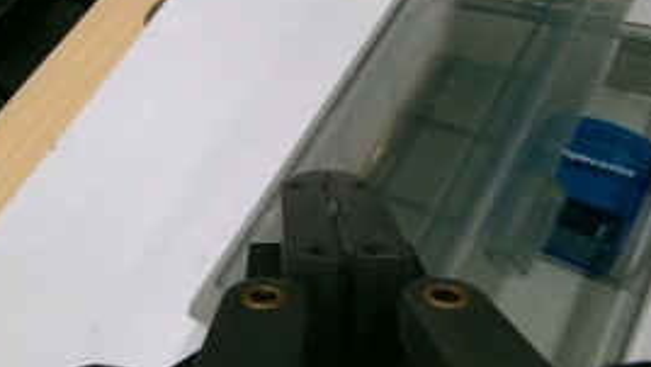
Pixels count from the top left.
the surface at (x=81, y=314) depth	0.258 meters.
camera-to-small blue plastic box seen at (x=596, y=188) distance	0.217 meters.
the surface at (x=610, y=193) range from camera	0.215 meters.
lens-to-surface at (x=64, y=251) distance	0.281 meters.
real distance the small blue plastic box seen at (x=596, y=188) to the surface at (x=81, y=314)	0.244 meters.
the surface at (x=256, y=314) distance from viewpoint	0.070 meters.
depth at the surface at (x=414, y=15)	0.272 meters.
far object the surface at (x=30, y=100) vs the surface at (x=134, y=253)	The surface at (x=30, y=100).
